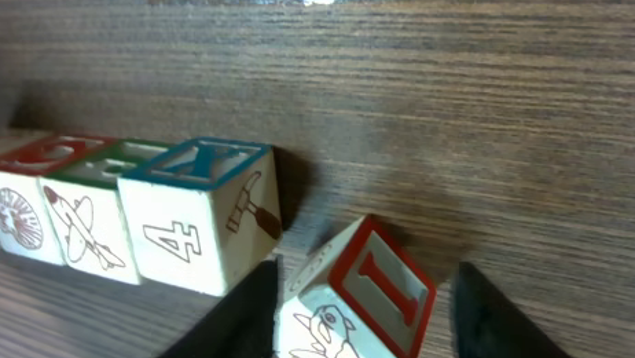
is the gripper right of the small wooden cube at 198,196 yes
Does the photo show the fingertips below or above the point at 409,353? above
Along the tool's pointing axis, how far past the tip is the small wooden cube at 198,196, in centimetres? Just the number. 1.4
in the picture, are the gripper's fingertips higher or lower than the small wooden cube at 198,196 lower
